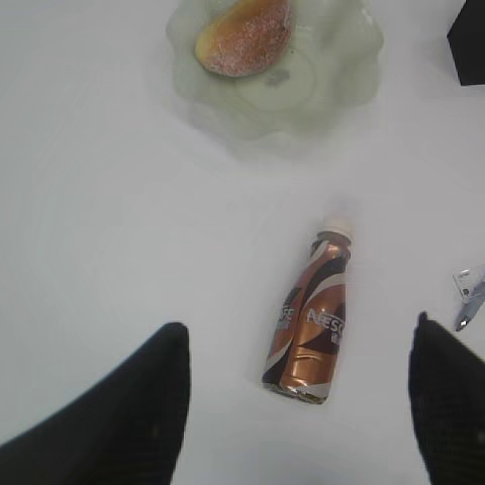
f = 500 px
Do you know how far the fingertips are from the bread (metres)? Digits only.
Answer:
0.434
